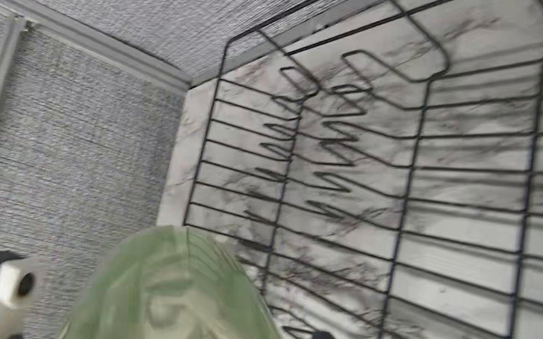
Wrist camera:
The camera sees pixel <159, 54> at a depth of 78.2 cm.
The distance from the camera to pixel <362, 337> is 38.1 cm.
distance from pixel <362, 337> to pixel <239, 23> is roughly 47.9 cm
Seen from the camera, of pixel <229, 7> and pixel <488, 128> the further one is pixel <229, 7>.
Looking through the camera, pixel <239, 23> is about 64.1 cm away.
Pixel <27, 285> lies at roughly 25.3 cm from the camera.
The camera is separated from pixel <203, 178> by 67.0 cm.
